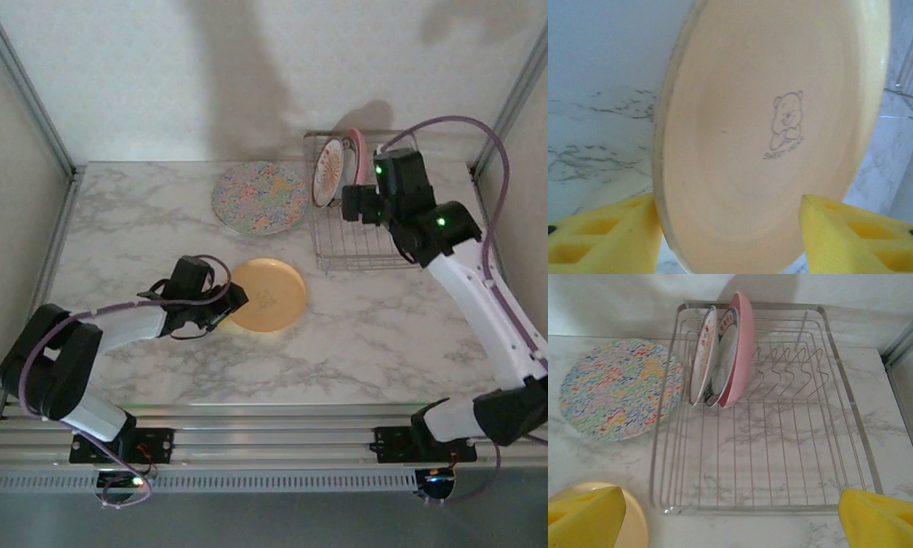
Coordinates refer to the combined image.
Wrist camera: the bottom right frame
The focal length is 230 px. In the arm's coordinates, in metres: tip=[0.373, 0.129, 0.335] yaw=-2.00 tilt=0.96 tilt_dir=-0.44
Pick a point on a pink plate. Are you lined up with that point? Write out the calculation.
Pink plate: at (743, 342)
Where the gripper would land if it went straight down: (727, 532)
Error right in the image ≈ 0.017 m
Error up in the image ≈ 0.221 m
Image right, in the arm's axes = (cos(yaw), sin(yaw)) = (cos(-2.00), sin(-2.00)) = (-0.416, -0.909)
Image up, in the arm's axes = (-sin(yaw), cos(yaw)) = (0.909, -0.416)
Move = error right × image right + error up × image up = 0.017 × (-0.416, -0.909) + 0.221 × (0.909, -0.416) = (0.194, -0.107) m
Target = tip + move = (0.373, 0.129) + (0.194, -0.107) = (0.567, 0.022) m
Length of the move = √(0.194² + (-0.107)²) = 0.222 m
Lined up (within 0.02 m)? 0.222 ≥ 0.02, so no
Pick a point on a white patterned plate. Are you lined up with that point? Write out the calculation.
White patterned plate: at (703, 353)
Where the gripper would land if it went straight down: (727, 532)
Error right in the image ≈ -0.055 m
Error up in the image ≈ 0.322 m
Image right, in the arm's axes = (cos(yaw), sin(yaw)) = (cos(-2.00), sin(-2.00)) = (-0.416, -0.909)
Image up, in the arm's axes = (-sin(yaw), cos(yaw)) = (0.909, -0.416)
Move = error right × image right + error up × image up = -0.055 × (-0.416, -0.909) + 0.322 × (0.909, -0.416) = (0.316, -0.084) m
Target = tip + move = (0.373, 0.129) + (0.316, -0.084) = (0.689, 0.045) m
Length of the move = √(0.316² + (-0.084)²) = 0.327 m
Lined up (within 0.02 m)? 0.327 ≥ 0.02, so no
